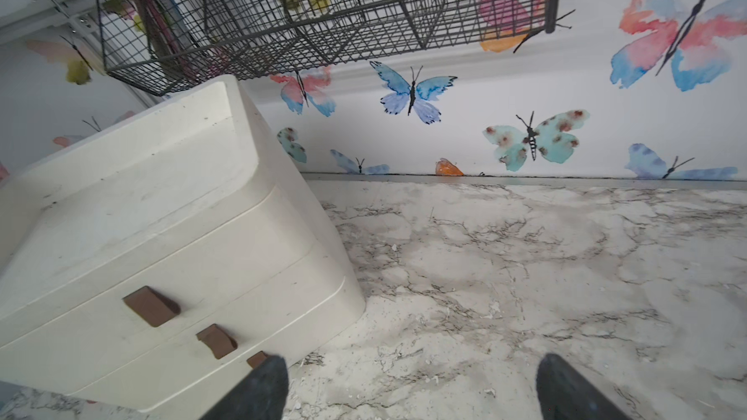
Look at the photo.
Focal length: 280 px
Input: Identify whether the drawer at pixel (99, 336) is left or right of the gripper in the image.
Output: left
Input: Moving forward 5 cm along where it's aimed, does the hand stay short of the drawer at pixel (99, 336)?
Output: yes
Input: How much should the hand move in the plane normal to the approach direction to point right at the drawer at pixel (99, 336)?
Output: left 25.8 cm and down 10.5 cm
